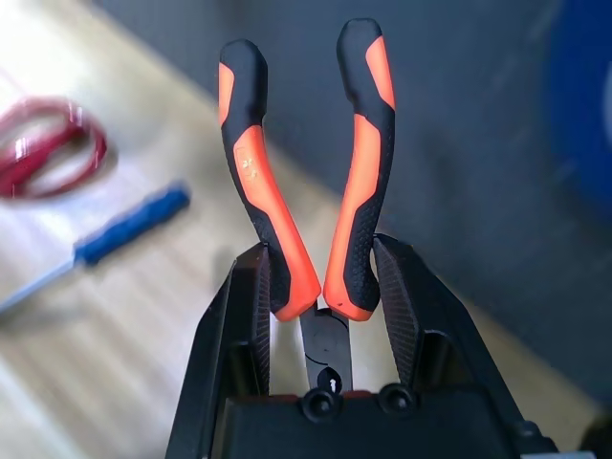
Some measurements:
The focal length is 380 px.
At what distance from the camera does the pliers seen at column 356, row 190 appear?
11.8 centimeters

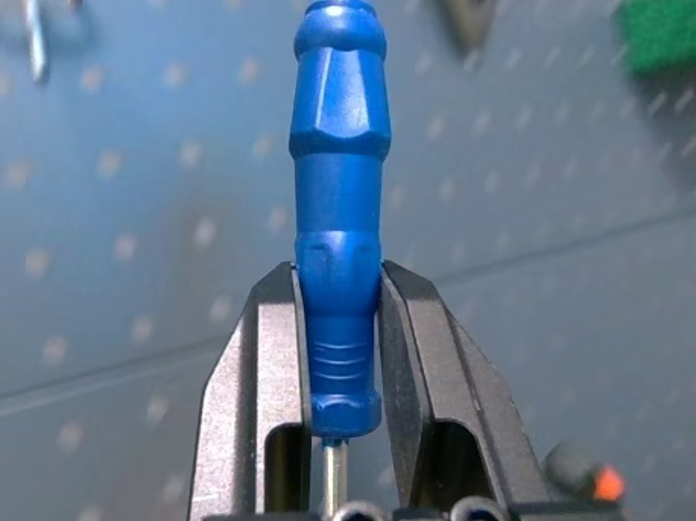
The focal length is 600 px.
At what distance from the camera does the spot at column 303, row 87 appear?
17.5 centimeters

